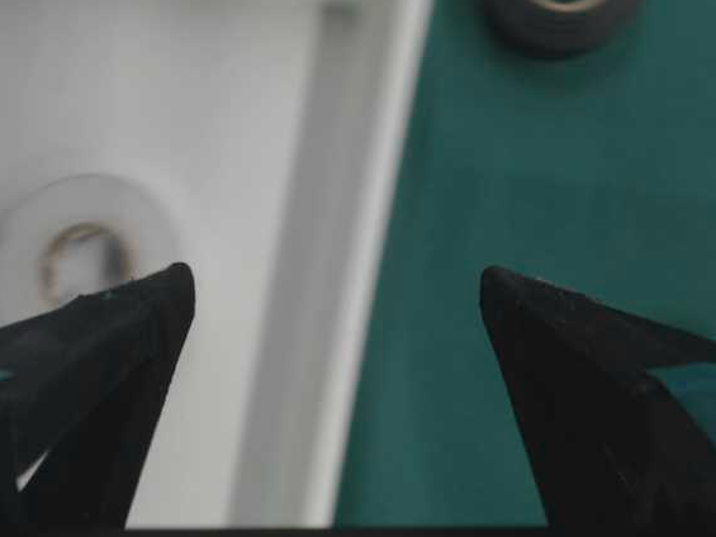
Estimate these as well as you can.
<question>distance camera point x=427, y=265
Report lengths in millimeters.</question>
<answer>337 millimeters.</answer>
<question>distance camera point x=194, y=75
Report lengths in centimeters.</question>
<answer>33.4 centimeters.</answer>
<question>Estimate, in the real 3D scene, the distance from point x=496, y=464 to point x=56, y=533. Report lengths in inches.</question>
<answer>9.9 inches.</answer>
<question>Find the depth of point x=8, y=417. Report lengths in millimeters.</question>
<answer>89 millimeters.</answer>
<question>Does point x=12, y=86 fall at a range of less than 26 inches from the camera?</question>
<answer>Yes.</answer>
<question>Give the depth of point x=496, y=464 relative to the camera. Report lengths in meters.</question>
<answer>0.336 meters.</answer>
